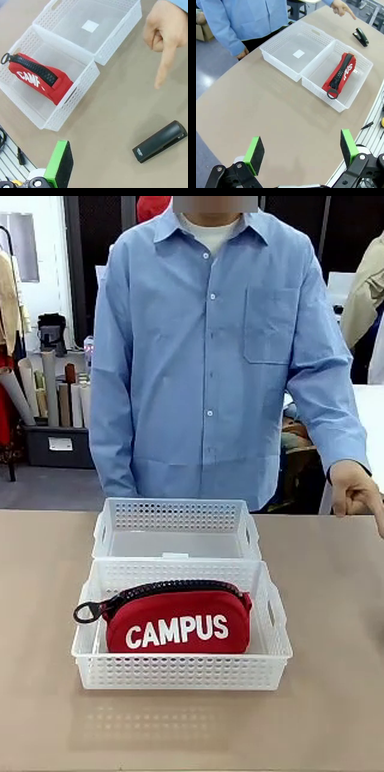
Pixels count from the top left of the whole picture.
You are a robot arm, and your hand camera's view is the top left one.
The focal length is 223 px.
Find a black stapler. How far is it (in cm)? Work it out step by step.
Location: (159, 141)
Edges: (135, 157), (183, 126)
Size in the image = √((183 - 135)² + (157 - 126)²) = 57 px
Physical size ≈ 11.6 cm
Distance from the camera = focal length × physical size / size in the image = 223 × 11.6 / 57 = 45.4 cm
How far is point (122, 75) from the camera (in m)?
0.57
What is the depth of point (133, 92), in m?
0.54
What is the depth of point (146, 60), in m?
0.57
